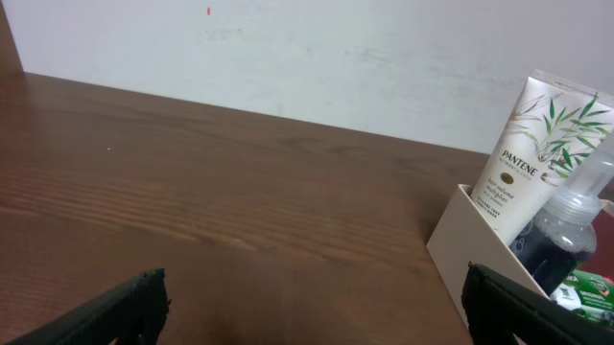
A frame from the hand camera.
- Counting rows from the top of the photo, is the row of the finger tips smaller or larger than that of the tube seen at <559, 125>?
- larger
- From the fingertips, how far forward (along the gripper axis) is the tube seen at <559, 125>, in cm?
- about 15.7 cm
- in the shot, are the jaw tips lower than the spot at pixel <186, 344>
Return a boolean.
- false
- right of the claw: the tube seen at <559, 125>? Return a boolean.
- true
